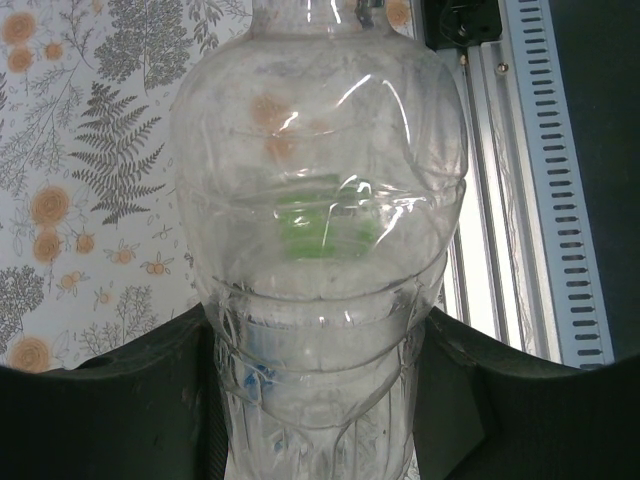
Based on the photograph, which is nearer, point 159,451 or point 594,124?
point 159,451

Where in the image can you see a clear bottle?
(320,200)

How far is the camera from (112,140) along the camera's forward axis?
0.394 m

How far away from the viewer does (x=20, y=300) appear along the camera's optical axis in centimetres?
37.1

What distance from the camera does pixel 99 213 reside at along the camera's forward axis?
0.380 m

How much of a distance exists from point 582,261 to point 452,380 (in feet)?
1.069

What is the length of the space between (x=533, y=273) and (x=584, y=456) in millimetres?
330

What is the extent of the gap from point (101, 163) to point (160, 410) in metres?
0.385

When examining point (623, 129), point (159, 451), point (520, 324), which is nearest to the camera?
point (159, 451)

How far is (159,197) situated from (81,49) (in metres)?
0.198

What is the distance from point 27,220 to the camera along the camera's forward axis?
1.266ft

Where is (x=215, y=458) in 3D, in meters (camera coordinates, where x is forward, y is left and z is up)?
(0.105, 0.027, -0.059)

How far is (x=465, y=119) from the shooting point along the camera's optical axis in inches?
14.32

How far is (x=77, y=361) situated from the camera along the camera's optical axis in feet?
1.163

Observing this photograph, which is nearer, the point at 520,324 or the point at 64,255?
the point at 520,324

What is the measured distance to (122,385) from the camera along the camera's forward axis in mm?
59

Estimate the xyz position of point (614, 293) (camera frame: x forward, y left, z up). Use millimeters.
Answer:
(323, -249, -44)

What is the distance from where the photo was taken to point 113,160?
1.277 feet
